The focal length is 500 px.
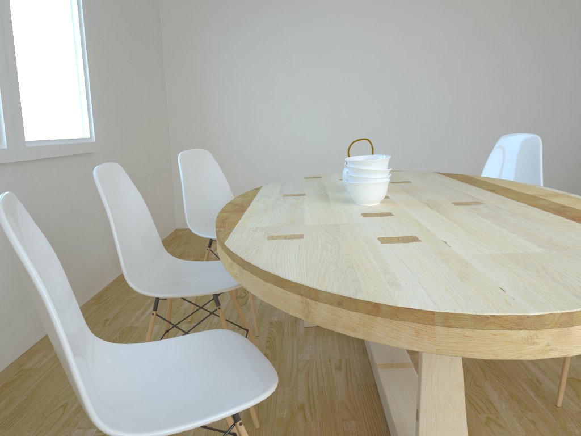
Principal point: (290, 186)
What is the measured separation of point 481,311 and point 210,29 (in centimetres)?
474

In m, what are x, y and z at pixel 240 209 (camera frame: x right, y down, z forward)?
(-0.17, 0.08, 1.71)

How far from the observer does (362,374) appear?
6.57ft

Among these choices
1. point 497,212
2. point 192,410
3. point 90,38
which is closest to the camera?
point 192,410

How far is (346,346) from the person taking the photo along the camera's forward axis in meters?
2.27

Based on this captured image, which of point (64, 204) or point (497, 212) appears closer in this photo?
point (497, 212)

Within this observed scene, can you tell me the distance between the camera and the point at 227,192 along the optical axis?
288 cm

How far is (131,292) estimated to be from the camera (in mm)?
3208

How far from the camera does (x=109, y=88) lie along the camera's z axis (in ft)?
11.7

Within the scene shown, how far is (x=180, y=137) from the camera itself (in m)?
5.12

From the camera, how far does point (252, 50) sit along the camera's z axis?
197 inches

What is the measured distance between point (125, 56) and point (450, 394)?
3.55 meters

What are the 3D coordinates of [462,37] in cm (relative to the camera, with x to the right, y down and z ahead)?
(169, -147, 494)

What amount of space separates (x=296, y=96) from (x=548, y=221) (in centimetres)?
394

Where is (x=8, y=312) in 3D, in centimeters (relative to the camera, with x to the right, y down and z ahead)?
(-127, 57, 226)

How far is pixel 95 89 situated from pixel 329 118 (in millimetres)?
2425

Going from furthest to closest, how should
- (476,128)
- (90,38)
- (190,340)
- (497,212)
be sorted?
(476,128) → (90,38) → (497,212) → (190,340)

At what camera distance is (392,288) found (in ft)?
2.69

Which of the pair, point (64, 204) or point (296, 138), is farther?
point (296, 138)

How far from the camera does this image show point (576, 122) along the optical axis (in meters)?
5.01

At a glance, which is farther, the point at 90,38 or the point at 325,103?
the point at 325,103

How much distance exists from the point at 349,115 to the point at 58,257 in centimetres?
317

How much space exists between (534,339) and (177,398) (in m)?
0.71
